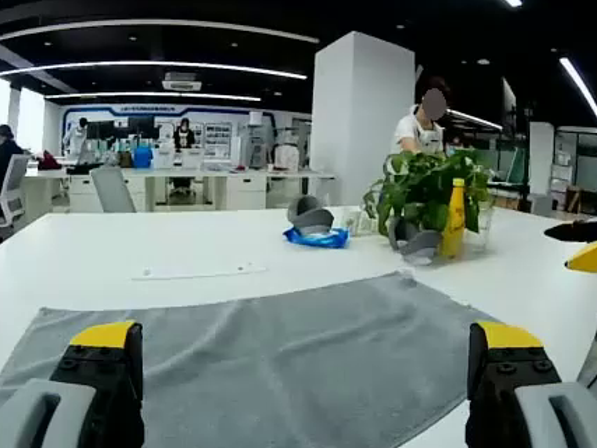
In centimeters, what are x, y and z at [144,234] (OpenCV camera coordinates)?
(-45.1, 4.0, 78.6)

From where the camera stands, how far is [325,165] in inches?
151.25

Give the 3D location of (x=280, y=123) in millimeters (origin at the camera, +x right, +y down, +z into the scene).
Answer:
(-382, -1992, 5697)

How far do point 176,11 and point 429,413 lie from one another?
13.386 ft

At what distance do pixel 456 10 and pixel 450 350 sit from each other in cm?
356.9

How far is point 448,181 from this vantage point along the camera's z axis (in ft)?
2.29

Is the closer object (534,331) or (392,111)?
(534,331)

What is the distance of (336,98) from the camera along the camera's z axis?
3.54 m

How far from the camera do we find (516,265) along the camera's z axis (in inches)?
24.56

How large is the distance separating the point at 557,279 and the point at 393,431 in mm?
606

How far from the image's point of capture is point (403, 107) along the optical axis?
3500 mm

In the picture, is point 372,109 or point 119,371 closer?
point 119,371

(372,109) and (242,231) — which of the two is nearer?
(242,231)

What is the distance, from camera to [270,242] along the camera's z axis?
2.671 feet

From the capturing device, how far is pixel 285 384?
11.59 inches

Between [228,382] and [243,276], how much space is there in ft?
1.00

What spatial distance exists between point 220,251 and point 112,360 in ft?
2.13

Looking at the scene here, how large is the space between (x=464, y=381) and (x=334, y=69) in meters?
3.98

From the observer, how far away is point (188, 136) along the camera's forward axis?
18.447ft

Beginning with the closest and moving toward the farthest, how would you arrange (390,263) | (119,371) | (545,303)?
(119,371)
(545,303)
(390,263)

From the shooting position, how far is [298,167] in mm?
3646

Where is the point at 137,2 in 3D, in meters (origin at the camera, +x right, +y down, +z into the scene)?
(-1.956, -2.486, 2.336)

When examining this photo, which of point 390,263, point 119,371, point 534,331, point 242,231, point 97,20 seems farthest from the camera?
point 97,20
